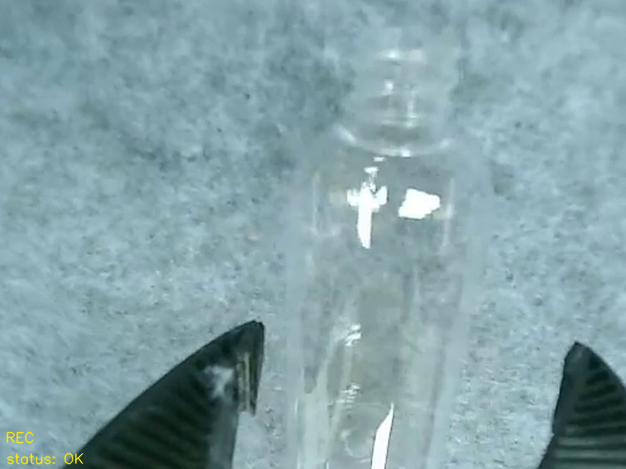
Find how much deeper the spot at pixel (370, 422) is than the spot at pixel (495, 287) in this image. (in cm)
About 2.6 cm further away.
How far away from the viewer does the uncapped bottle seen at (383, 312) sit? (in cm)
Its depth is about 15.1 cm.
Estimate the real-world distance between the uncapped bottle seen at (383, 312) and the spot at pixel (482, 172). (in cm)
About 4.7 cm, straight-line.
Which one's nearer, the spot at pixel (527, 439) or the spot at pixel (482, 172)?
The spot at pixel (482, 172).
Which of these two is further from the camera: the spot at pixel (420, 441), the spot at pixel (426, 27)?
The spot at pixel (420, 441) is further.
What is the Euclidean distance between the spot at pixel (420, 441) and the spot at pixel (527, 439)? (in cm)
About 3.2 cm.
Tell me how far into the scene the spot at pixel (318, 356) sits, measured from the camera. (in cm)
It's roughly 16.2 cm from the lens.
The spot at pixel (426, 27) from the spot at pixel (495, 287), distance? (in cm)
Around 6.7 cm, point to point.
